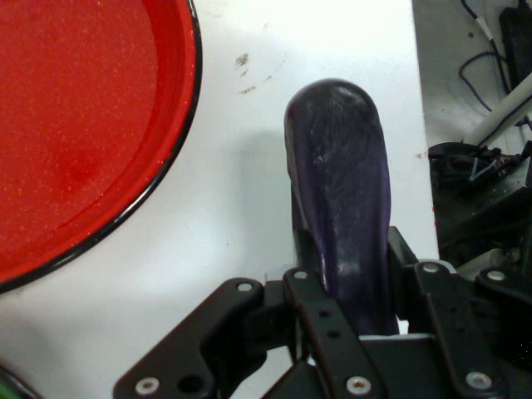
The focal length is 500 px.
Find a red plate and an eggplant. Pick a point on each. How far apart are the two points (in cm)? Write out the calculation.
Red plate: at (83, 125), depth ≈ 25.3 cm
Eggplant: at (341, 199), depth ≈ 17.7 cm
Offset across the image ≈ 12.4 cm
Depth offset = 25.3 - 17.7 = 7.6 cm
Straight-line distance = sqrt(offset across the image^2 + depth offset^2) = sqrt(12.4^2 + 7.6^2) = 14.5 cm
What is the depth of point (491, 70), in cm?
113.3
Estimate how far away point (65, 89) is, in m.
0.258
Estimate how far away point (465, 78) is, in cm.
111.5
